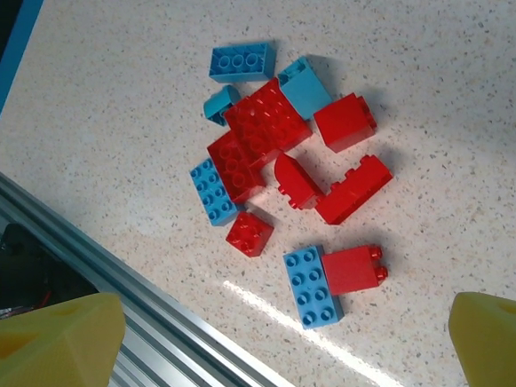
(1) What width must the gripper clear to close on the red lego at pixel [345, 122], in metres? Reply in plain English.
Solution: Side to side, the width of the red lego at pixel [345, 122] is about 0.043 m.
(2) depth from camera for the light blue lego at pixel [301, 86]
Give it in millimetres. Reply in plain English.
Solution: The estimated depth of the light blue lego at pixel [301, 86] from the camera is 301 mm.
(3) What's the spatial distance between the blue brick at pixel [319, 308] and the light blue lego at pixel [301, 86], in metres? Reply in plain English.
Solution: From the blue brick at pixel [319, 308] to the light blue lego at pixel [301, 86] it is 0.187 m.
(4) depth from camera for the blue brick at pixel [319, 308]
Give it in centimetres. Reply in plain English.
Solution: The blue brick at pixel [319, 308] appears at a camera distance of 28.3 cm.
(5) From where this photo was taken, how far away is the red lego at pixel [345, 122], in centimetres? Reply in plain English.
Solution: The red lego at pixel [345, 122] sits 28.3 cm from the camera.
